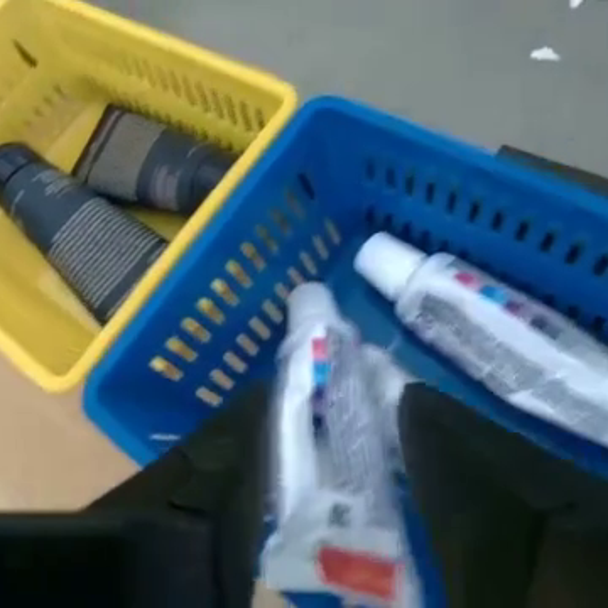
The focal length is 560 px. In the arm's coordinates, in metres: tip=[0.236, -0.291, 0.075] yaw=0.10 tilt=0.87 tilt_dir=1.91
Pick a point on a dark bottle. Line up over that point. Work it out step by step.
Dark bottle: at (147, 166)
Going straight down, the gripper lands at: (372, 468)
Gap right in the image: about -0.075 m
Gap up in the image: about 0.114 m
Image right, in the arm's axes = (cos(yaw), sin(yaw)) = (cos(0.10), sin(0.10)) = (0.995, 0.100)
Image up, in the arm's axes = (-sin(yaw), cos(yaw)) = (-0.100, 0.995)
Move = gap right * image right + gap up * image up = -0.075 * (0.995, 0.100) + 0.114 * (-0.100, 0.995) = (-0.086, 0.106) m
Target = tip + move = (0.236, -0.291) + (-0.086, 0.106) = (0.150, -0.185) m
Length of the move = sqrt((-0.086)^2 + 0.106^2) = 0.136 m
Lined up before moving (within 0.02 m)? 0.136 >= 0.02, so no
